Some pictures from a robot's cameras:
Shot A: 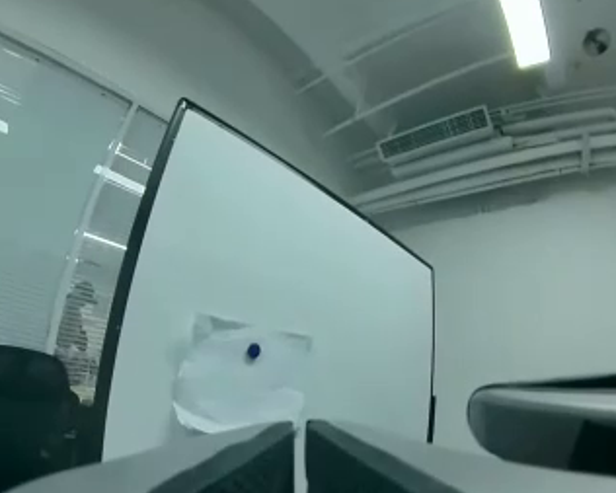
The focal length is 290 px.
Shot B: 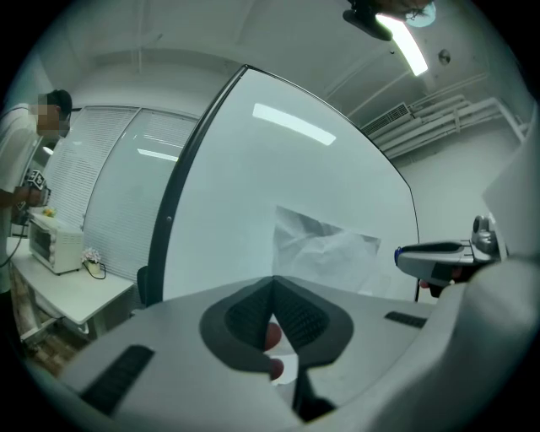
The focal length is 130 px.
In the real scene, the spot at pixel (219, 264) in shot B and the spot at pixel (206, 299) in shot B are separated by 5 cm, point to point.
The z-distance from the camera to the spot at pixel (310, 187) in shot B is 20 cm.
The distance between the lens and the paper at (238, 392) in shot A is 47 cm.
